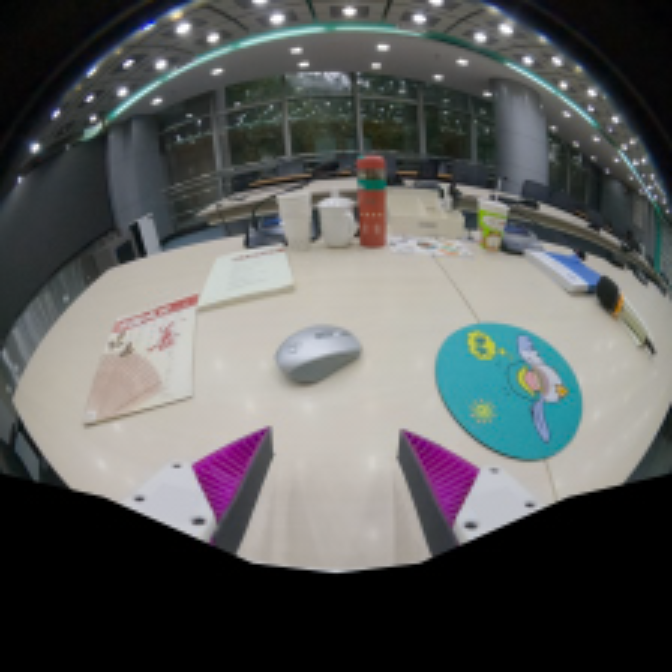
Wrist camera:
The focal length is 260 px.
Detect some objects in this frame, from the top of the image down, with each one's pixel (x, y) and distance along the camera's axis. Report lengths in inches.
1. red thermos bottle: [370, 172]; 19.6 in
2. white paper cup: [295, 211]; 21.5 in
3. beige storage box: [409, 211]; 26.4 in
4. white paper cup: [490, 214]; 20.2 in
5. white mug: [337, 220]; 21.9 in
6. sticker sheet: [397, 244]; 24.3 in
7. white notebook: [235, 277]; 19.7 in
8. silver computer mouse: [310, 355]; 10.8 in
9. booklet with fan picture: [148, 355]; 13.0 in
10. round teal mouse pad: [508, 388]; 9.8 in

